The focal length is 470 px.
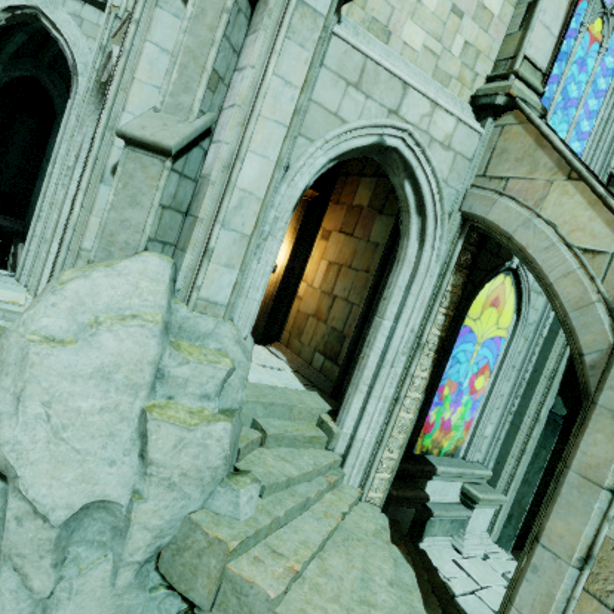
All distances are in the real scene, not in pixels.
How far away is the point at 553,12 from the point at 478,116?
6.66ft

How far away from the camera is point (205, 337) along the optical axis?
6.10m

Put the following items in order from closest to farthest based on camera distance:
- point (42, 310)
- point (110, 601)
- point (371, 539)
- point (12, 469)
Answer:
point (12, 469)
point (42, 310)
point (110, 601)
point (371, 539)

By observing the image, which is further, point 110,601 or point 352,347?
point 352,347

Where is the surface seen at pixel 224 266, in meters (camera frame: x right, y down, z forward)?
(-1.07, -0.54, 6.07)

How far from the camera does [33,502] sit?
15.2 feet

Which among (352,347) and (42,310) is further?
(352,347)

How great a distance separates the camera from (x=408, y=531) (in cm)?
968

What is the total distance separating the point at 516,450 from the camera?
36.1ft

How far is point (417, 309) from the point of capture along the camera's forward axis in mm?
8281

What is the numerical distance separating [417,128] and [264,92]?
274 centimetres

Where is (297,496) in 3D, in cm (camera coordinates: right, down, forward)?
(-16, 274, 701)

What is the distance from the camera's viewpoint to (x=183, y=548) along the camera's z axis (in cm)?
564

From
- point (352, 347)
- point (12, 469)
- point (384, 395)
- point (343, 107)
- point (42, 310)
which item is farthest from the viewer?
point (352, 347)

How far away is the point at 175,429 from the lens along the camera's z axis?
17.1 feet

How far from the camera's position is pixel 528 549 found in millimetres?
6062

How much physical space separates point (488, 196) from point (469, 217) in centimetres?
45

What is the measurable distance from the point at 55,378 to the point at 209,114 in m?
3.77

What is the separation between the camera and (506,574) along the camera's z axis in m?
9.98

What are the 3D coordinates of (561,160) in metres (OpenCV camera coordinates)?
(3.62, -2.11, 6.89)

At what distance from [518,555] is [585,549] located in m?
6.46

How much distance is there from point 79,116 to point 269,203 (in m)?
6.03

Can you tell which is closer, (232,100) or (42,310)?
(42,310)
